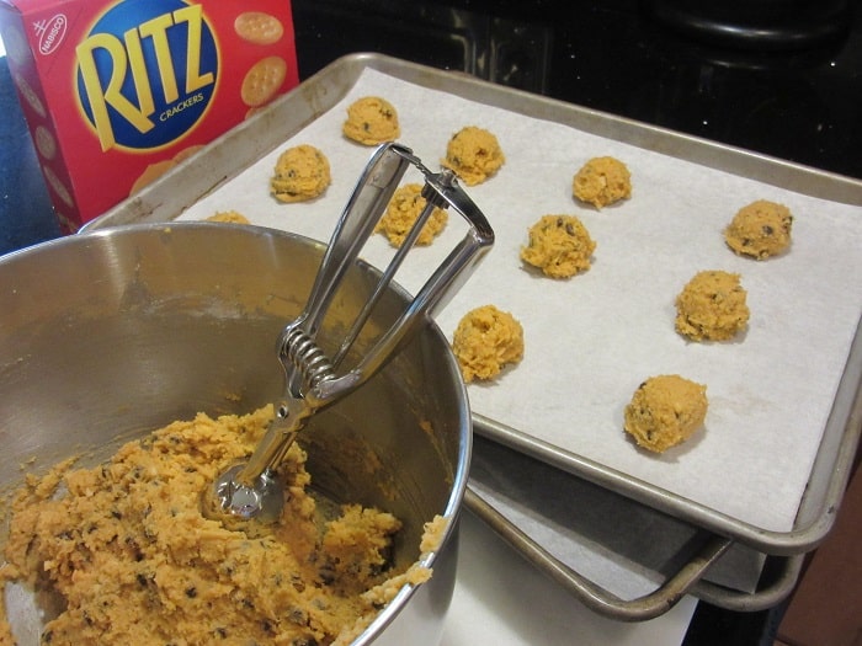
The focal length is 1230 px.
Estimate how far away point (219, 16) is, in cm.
75.1
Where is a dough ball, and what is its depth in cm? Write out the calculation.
Position in the image: (665, 411)
Opposite edges: (629, 433), (706, 386)
Size in pixels = √((706 - 629)² + (433 - 386)²) = 90 px
Physical size ≈ 4.7 cm
Distance = focal length × physical size / size in pixels = 1230 × 4.7 / 90 = 64.2 cm
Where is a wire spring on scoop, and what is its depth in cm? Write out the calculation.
Position in the image: (308, 358)
Opposite edges: (290, 332), (323, 380)
Size in pixels = √((323 - 290)² + (380 - 332)²) = 58 px
Physical size ≈ 2.4 cm
Distance = focal length × physical size / size in pixels = 1230 × 2.4 / 58 = 50.9 cm
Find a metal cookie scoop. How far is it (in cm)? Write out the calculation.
Position in the image: (299, 332)
Opposite edges: (233, 513), (443, 174)
Size in pixels = √((443 - 233)² + (513 - 174)²) = 399 px
Physical size ≈ 16.6 cm
Distance = focal length × physical size / size in pixels = 1230 × 16.6 / 399 = 51.2 cm
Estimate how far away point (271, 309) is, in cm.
57.8
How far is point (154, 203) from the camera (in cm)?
76.8
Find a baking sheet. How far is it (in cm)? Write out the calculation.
Position in the image: (622, 300)
Opposite edges: (302, 133), (829, 409)
Size in pixels = √((829 - 302)² + (409 - 133)²) = 595 px
Physical size ≈ 35.6 cm
Distance = focal length × physical size / size in pixels = 1230 × 35.6 / 595 = 73.6 cm
